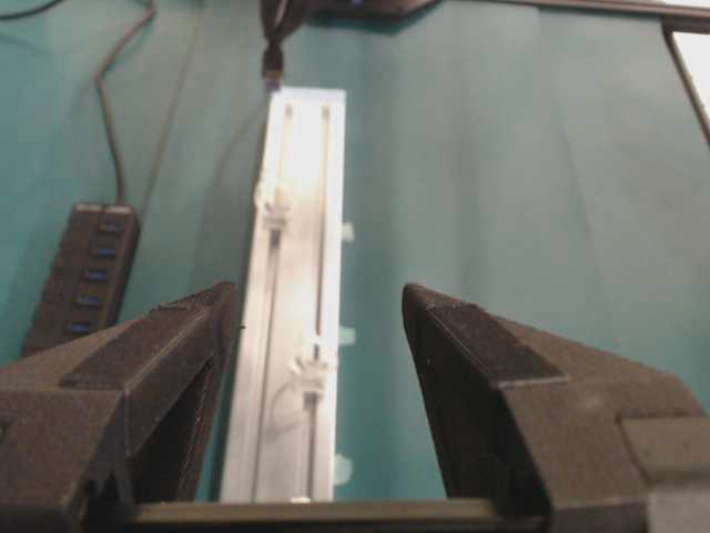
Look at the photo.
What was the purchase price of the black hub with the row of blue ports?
Cannot be determined from the photo.

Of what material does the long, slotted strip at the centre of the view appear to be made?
It appears to be made of a pale, silvery metal.

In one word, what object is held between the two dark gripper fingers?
Nothing

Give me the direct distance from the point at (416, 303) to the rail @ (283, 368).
28.7 centimetres

